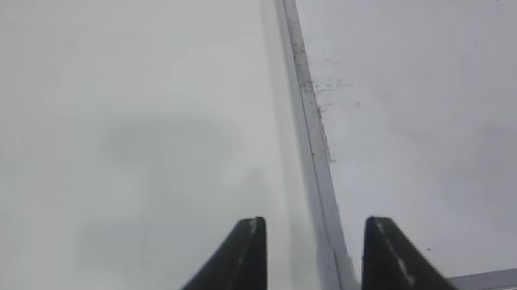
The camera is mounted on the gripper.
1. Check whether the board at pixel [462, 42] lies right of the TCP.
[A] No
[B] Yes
B
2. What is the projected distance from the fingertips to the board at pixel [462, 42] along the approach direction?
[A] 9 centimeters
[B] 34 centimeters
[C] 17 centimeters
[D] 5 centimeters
B
